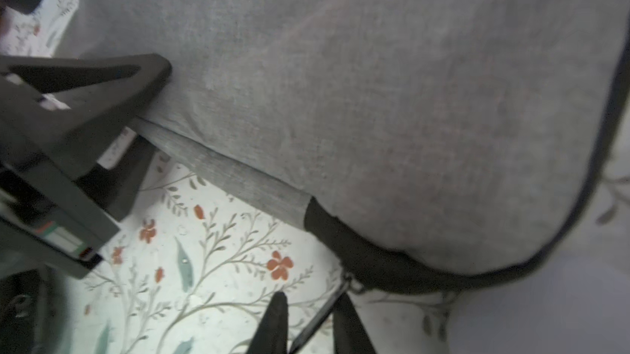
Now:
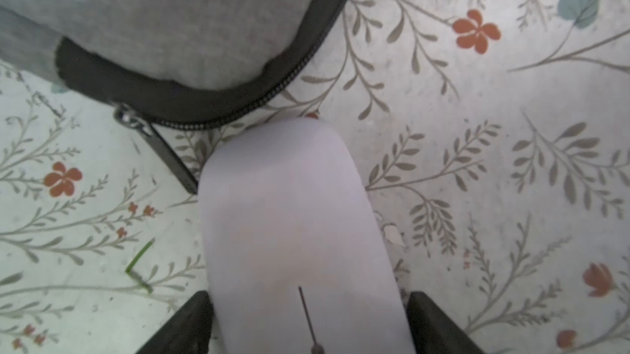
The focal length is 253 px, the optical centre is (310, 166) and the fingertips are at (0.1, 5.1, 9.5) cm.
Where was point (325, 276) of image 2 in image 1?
out of view
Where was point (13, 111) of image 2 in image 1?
[245, 209]
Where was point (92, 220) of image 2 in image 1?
[302, 304]
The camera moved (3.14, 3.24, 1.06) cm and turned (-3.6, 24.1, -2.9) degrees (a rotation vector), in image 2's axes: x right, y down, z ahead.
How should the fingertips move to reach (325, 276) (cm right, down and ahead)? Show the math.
In image 1: out of view, so can't triangulate
Depth ≈ 8.3 cm
Right of the camera ≈ 0.5 cm
Down from the camera ≈ 3.4 cm
From the fingertips = (right, down, depth) - fingertips = (0.5, 3.4, 8.3) - (0.1, 5.1, 9.5) = (0.4, -1.7, -1.2) cm
Between the fingers? no
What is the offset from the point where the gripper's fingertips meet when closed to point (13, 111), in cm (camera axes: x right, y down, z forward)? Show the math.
In image 1: (245, 209)
Lens distortion: small
Corrected for the turn = (245, 209) rotated by (3.6, -24.1, 2.9) degrees = (108, 194)
Disparity in x = 108 - 13 = 95 px
Pixels from centre = 108 - 310 = -202 px
Depth = (focal length · move right - pixels from centre · move ahead) / disparity = (253 · 3.14 - (-202) · 1.06) / 95 = (794.42 - (-214.12)) / 95 = 1008.54 / 95 = 10.6 cm
Right of the camera = (x - centre x) · depth / focal length = (13 - 310) · 10.6 / 253 = -12.4 cm
Down from the camera = (y - centre y) · depth / focal length = (111 - 166) · 10.6 / 253 = -2.3 cm
From the fingertips = (right, down, depth) - fingertips = (-12.4, -2.3, 10.6) - (0.1, 5.1, 9.5) = (-12.5, -7.4, 1.1) cm
Between the fingers? no
